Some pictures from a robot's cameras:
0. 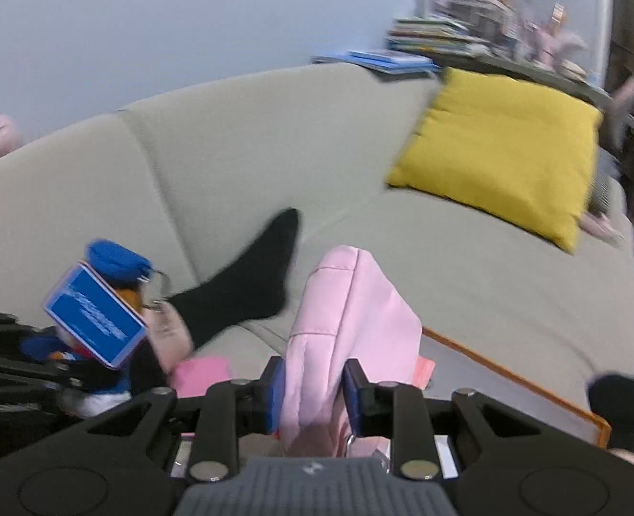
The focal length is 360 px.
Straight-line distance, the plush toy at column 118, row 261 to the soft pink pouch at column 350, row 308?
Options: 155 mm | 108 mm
155 mm
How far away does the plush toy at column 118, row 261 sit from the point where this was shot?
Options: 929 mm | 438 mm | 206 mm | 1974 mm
206 mm
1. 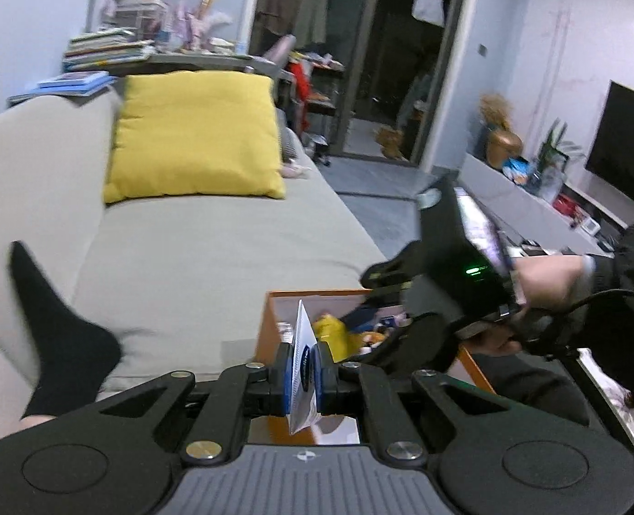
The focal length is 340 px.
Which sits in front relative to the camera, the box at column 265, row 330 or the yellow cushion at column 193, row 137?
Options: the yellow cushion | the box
the box
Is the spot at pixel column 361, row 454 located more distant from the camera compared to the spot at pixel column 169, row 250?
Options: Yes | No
No
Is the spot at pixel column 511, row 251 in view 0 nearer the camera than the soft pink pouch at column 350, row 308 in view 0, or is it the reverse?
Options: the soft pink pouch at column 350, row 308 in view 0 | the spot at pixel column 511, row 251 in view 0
the soft pink pouch at column 350, row 308 in view 0
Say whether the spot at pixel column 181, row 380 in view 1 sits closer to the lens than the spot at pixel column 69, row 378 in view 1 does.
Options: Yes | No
Yes
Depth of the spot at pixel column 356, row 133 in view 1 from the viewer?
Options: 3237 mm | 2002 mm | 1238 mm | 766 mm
3237 mm
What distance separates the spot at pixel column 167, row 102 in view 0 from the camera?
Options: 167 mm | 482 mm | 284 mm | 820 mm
482 mm
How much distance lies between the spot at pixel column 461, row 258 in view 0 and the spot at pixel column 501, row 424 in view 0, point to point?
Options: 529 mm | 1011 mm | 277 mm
529 mm
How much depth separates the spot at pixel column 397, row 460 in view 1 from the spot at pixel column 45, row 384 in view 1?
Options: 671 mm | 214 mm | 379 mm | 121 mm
214 mm
